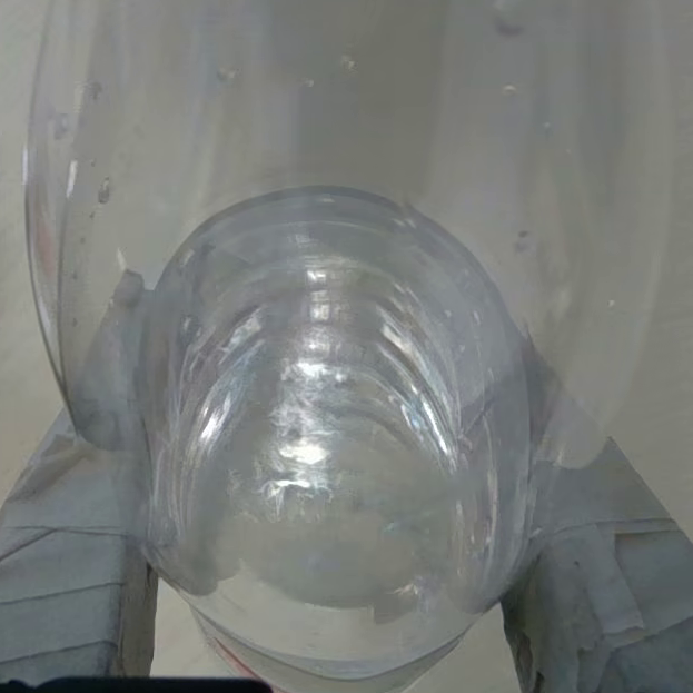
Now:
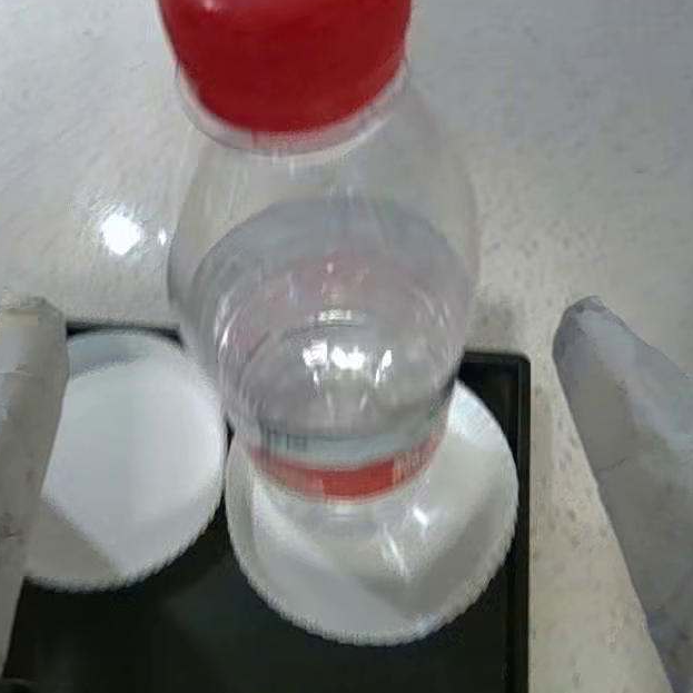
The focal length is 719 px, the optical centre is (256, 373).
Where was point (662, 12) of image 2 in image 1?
out of view
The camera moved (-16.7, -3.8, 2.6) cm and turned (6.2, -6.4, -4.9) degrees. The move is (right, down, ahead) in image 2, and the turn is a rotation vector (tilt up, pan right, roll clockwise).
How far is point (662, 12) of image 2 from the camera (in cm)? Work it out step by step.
In image 1: out of view, so can't triangulate
Estimated depth ~ 34.4 cm
